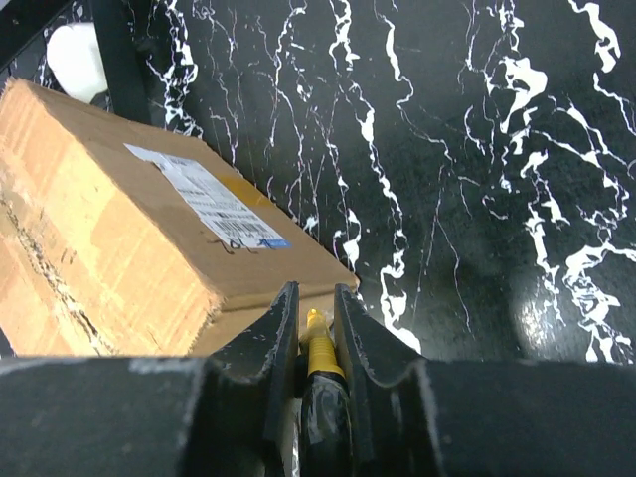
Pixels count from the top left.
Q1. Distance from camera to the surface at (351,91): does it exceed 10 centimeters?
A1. Yes.

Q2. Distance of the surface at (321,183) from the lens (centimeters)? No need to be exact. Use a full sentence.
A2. From where the picture was taken, the surface at (321,183) is about 36 centimeters away.

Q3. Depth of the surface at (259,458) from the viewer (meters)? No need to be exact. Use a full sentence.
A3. The surface at (259,458) is at a depth of 0.06 meters.

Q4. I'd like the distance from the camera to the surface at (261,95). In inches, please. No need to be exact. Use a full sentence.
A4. From where the picture was taken, the surface at (261,95) is about 16 inches away.

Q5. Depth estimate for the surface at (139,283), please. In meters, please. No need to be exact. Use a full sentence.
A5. In camera coordinates, the surface at (139,283) has a depth of 0.20 meters.

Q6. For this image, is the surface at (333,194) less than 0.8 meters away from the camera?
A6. Yes.

